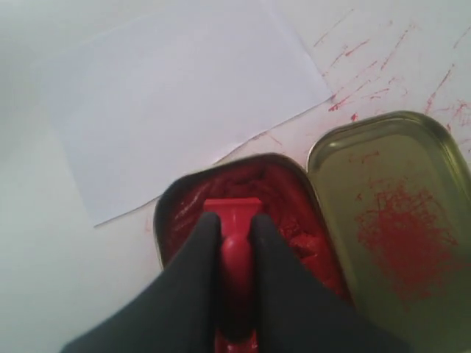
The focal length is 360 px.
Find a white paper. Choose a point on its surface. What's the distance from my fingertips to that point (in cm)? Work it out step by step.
Where the fingertips would meet: pixel (233, 258), depth ≈ 12.0 cm
White paper: pixel (156, 98), depth ≈ 21.4 cm
Ahead = object depth − fingertip depth = 21.4 − 12.0 = 9.4 cm
Right of the fingertips ≈ -4.6 cm
Down from the fingertips ≈ -6.9 cm
Straight-line distance = √(ahead² + right² + down²) = √(9.4² + (-4.6)² + (-6.9)²) = 12.5 cm
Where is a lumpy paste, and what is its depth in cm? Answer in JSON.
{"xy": [266, 180], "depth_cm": 18.9}
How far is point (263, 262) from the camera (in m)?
0.09
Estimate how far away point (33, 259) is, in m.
0.19
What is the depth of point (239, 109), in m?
0.21
